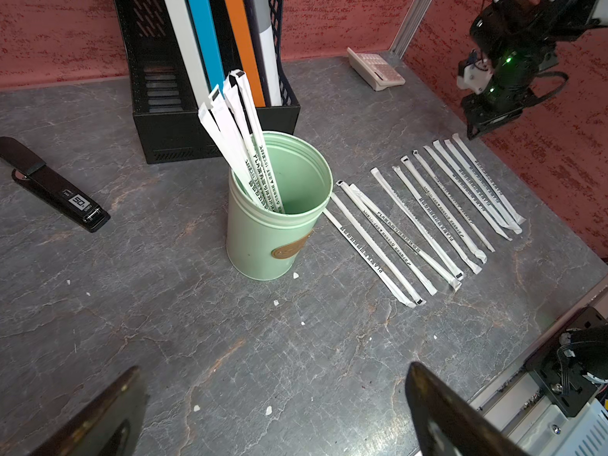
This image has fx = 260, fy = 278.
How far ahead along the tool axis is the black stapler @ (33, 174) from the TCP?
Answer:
~0.260 m.
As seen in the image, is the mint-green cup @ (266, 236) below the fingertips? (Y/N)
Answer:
N.
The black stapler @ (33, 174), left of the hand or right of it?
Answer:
Left.
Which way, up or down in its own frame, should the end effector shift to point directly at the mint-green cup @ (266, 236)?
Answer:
Down.
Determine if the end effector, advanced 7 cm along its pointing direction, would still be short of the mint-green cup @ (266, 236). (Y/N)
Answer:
Y.
